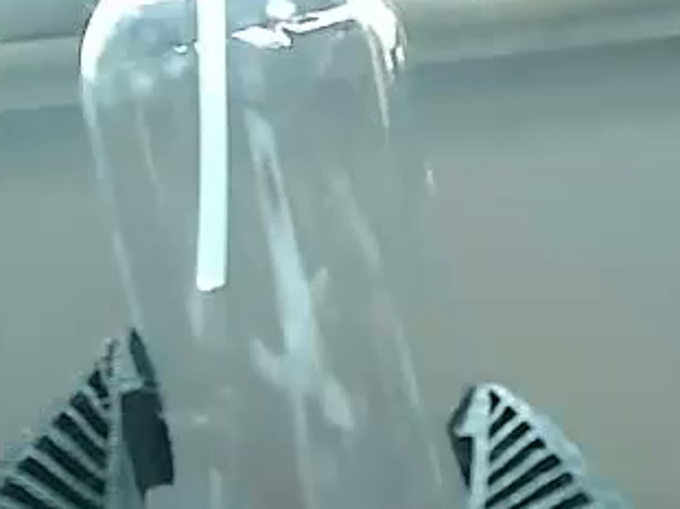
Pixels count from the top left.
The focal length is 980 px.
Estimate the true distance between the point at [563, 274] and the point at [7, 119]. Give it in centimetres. 27.5 cm
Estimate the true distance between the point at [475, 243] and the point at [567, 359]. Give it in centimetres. 7.2 cm
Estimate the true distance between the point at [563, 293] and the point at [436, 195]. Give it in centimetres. 7.7 cm
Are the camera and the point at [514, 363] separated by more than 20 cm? Yes
